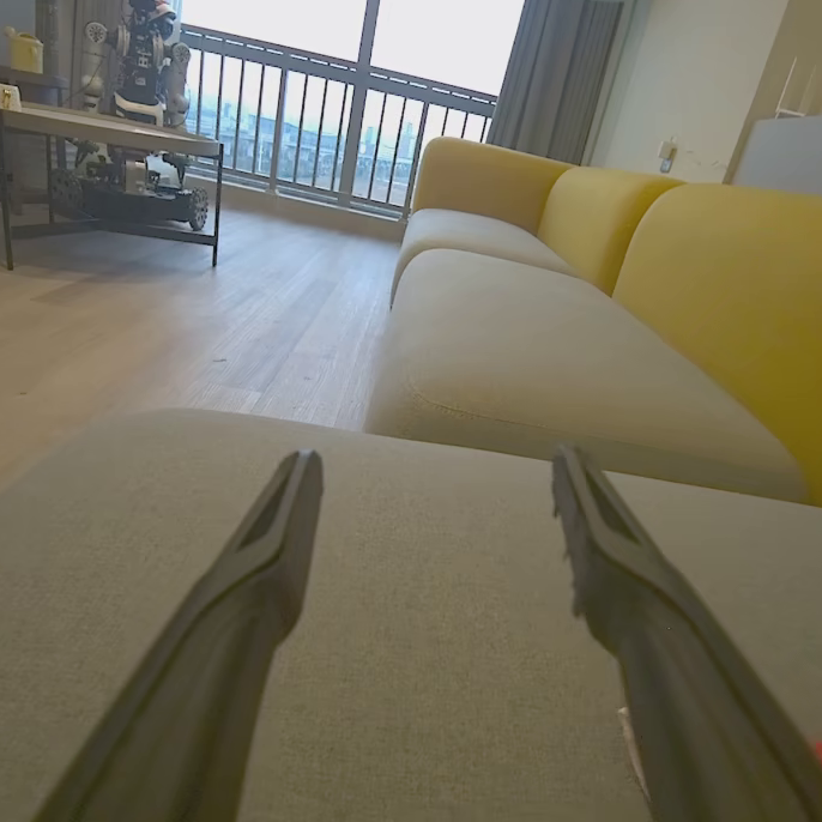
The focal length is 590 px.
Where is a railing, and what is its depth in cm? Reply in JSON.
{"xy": [270, 104], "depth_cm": 363.8}
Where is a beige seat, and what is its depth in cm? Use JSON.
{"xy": [600, 388], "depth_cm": 78.2}
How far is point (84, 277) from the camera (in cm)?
185.3
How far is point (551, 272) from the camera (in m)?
1.599
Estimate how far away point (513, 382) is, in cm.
74.5
